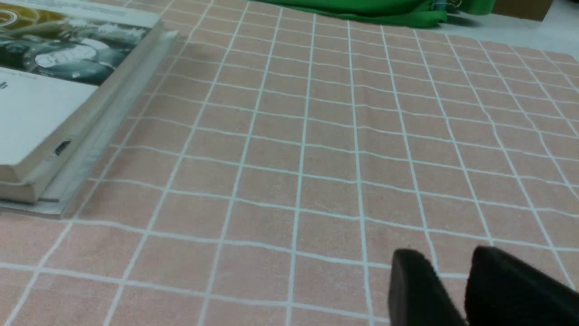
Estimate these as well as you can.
### Okay, how far behind the point at [168, 310] does the point at [384, 163] sit?
12.1 cm

### Okay, how far behind the point at [75, 79] does the point at [254, 99] sit?
7.7 cm

### Judging from the image, how far is the point at [424, 165] from the point at [168, 310]?
23.0 cm

### Given 80 cm, is the point at [310, 134] nearer the camera than that?
yes

### Find the distance between the point at [33, 26] and the camera.
36.5 cm

